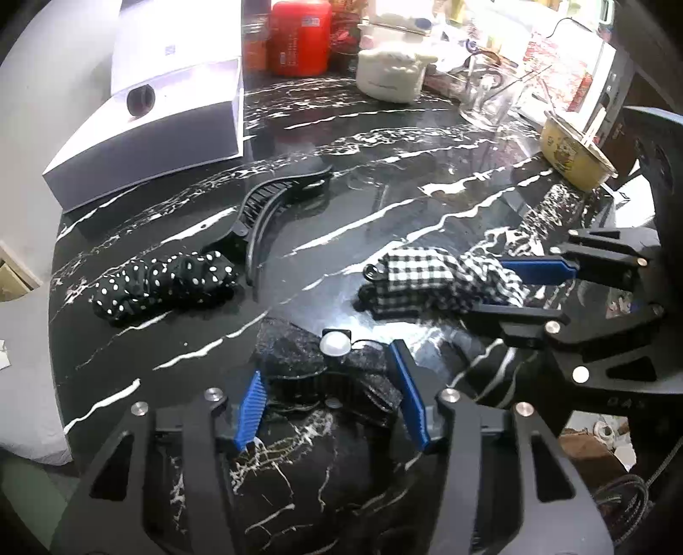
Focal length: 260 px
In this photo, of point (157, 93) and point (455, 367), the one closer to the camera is point (455, 367).
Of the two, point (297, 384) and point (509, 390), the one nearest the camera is point (297, 384).
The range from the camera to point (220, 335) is 13 cm.
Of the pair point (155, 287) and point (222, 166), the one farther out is point (222, 166).
